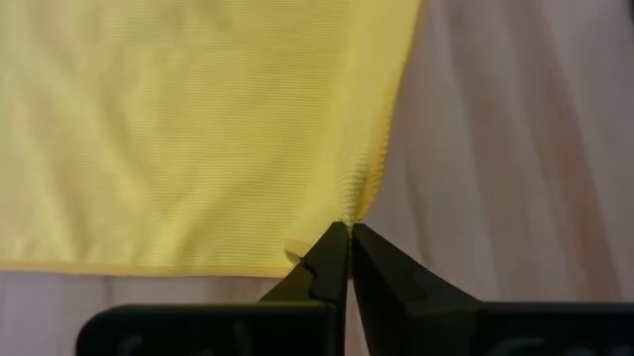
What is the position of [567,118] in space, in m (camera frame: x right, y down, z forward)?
(0.168, -0.043, 0.215)

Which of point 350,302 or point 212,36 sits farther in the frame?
point 212,36

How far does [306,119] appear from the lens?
206 millimetres

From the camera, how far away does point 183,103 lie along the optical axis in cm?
20.3

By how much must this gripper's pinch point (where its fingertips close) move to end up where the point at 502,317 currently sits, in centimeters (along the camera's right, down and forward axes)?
(1.0, -0.4, -7.5)

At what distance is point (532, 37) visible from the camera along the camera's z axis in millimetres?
223

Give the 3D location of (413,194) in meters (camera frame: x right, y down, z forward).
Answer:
(0.059, 0.008, 0.202)

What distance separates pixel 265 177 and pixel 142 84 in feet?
0.33

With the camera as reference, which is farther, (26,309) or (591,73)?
(591,73)

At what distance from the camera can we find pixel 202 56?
208mm

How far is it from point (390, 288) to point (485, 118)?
0.616ft

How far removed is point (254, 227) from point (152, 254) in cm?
6.2

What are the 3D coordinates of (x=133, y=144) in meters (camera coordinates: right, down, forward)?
(-0.116, -0.023, 0.198)

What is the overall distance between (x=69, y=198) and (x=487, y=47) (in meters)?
0.29

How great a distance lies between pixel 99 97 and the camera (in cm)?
20.1

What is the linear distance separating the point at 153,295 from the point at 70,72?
150 mm

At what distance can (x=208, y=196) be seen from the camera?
7.71 inches

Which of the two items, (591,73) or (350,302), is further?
(591,73)

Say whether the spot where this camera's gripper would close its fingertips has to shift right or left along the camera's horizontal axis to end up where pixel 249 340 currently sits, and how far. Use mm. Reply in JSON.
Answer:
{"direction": "left", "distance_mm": 18}

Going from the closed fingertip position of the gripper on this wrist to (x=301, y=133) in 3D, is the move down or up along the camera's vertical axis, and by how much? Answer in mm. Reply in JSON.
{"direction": "up", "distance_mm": 50}

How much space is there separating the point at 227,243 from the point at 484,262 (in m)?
0.16

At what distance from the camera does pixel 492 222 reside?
0.20 meters

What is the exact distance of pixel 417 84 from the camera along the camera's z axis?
21.3cm

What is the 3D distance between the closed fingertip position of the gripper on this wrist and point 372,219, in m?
0.09

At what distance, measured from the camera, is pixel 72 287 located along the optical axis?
184 mm
